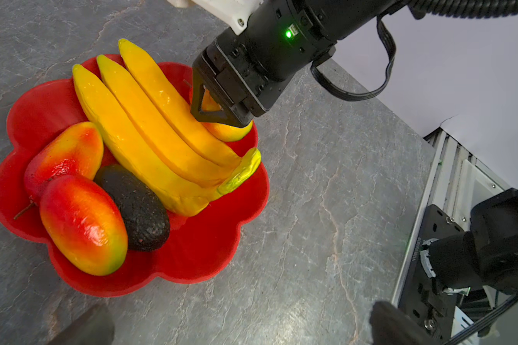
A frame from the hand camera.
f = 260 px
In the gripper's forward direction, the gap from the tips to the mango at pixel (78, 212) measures 3.9 inches.
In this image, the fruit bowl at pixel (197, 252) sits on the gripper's left.
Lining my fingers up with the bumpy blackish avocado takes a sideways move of 3.1 inches to the left.
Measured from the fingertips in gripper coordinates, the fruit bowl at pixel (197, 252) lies 1.3 inches to the left, 3.6 inches down and 5.2 inches forward.
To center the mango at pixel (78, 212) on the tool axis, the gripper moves 4.5 inches to the left and 0.9 inches down.
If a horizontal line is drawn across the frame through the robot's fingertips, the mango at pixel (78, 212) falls above it.
